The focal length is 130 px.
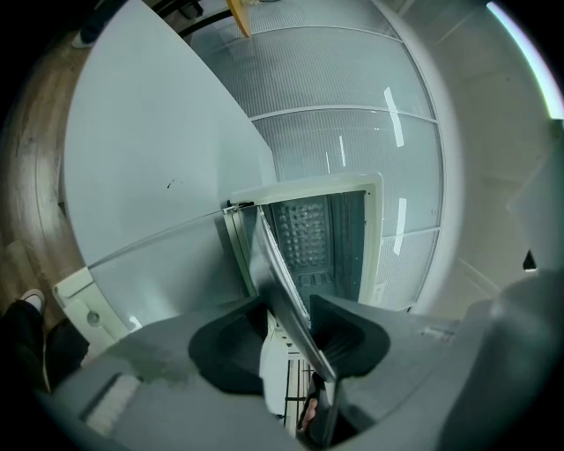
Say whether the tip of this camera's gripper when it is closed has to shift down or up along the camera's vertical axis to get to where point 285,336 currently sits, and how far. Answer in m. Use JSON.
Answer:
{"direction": "down", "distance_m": 0.246}

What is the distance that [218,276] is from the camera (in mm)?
182

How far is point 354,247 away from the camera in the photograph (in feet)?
0.882

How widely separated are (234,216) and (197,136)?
0.139m

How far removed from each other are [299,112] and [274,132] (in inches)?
9.52

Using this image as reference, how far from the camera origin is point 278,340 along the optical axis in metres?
0.307

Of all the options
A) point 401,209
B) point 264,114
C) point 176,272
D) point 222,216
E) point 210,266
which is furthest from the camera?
point 401,209

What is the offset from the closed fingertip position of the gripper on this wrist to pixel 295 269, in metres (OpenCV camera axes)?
(0.034, 0.111, 0.404)

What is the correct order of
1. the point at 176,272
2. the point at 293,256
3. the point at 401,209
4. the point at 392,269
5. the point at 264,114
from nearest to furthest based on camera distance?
the point at 176,272 → the point at 293,256 → the point at 264,114 → the point at 401,209 → the point at 392,269

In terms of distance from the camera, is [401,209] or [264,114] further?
[401,209]

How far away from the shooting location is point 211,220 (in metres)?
0.184

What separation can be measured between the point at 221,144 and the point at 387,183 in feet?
3.802

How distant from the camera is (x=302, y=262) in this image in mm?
504

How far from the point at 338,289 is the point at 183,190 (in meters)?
0.460

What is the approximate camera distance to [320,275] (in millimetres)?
471

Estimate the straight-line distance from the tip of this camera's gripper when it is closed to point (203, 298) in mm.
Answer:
121

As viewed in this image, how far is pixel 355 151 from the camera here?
83.5 centimetres

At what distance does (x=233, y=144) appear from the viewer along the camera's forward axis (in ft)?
0.912

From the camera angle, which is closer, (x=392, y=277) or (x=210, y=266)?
(x=210, y=266)

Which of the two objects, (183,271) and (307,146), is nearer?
(183,271)

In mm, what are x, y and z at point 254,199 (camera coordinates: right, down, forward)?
(-49, -45, 203)

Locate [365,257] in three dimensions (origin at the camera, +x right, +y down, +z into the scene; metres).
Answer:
(0.151, 0.056, 0.225)

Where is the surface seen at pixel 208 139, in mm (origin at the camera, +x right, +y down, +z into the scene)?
(-129, -149, 180)

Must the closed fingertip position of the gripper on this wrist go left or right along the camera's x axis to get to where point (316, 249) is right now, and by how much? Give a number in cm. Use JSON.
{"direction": "right", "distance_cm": 11.0}

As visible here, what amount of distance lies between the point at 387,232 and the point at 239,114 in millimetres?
1284

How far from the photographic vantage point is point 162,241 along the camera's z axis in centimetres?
10.1

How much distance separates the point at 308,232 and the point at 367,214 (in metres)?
0.273
